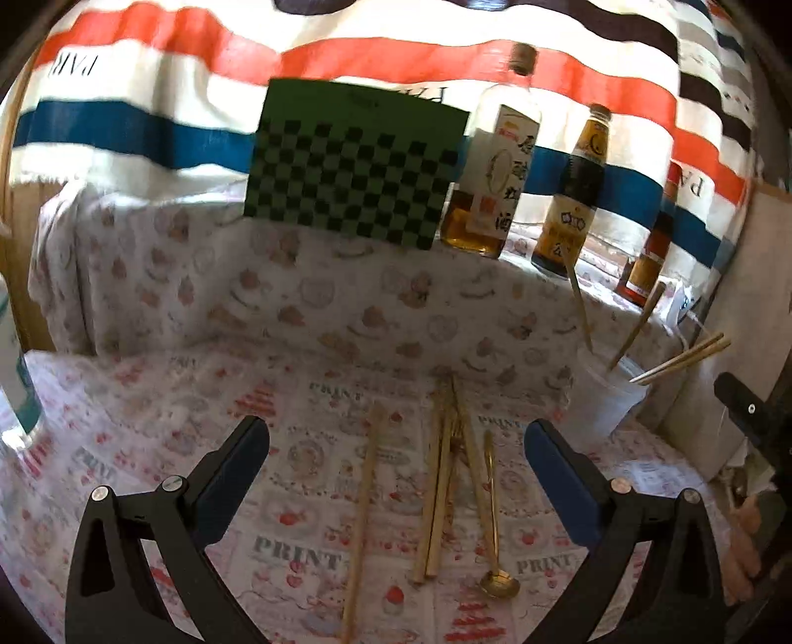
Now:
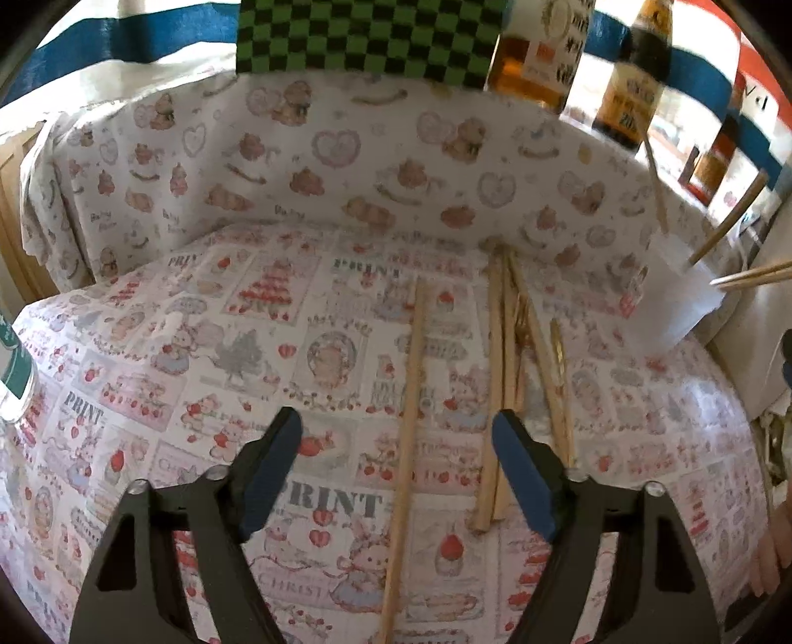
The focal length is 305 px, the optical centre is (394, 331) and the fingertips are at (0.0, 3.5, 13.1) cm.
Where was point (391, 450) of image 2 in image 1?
[348, 525]
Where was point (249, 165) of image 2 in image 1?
[247, 293]
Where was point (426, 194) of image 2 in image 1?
[385, 333]
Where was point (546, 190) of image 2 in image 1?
[484, 325]
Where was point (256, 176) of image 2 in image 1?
[251, 304]
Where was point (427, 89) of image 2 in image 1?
[388, 249]
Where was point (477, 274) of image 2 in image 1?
[425, 397]
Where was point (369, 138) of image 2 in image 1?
[343, 285]
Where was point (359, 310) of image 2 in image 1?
[328, 425]
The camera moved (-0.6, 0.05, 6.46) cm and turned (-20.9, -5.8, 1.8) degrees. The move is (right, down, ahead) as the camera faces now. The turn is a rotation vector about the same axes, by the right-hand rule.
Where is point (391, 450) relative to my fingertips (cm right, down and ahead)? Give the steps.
In image 1: (348, 525)
Lens distortion: too large to triangulate
Depth: about 14.1 cm
Right of the camera: about -0.1 cm
Down from the camera: about 5.8 cm
From the fingertips = (right, down, depth) - fingertips = (-0.1, 5.8, 14.1) - (0.0, 3.5, 13.1) = (-0.1, 2.3, 1.0) cm
Between the fingers? no
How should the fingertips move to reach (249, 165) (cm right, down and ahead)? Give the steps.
In image 1: (247, 293)
Lens distortion: too large to triangulate
Depth: about 20.5 cm
Right of the camera: about -12.0 cm
Down from the camera: about -13.8 cm
From the fingertips = (right, down, depth) - fingertips = (-12.0, -13.8, 20.5) - (0.0, 3.5, 13.1) = (-12.0, -17.3, 7.4) cm
Between the fingers? no
